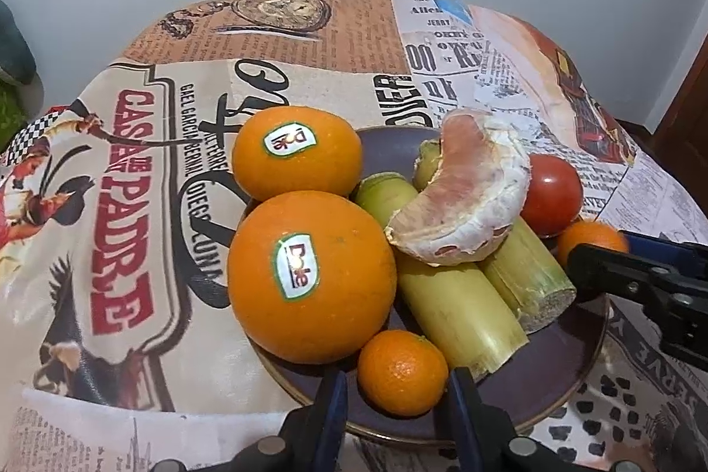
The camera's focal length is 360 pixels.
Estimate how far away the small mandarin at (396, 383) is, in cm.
13.1
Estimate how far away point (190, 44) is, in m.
0.269
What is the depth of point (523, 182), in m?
0.137
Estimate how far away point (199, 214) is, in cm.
17.8
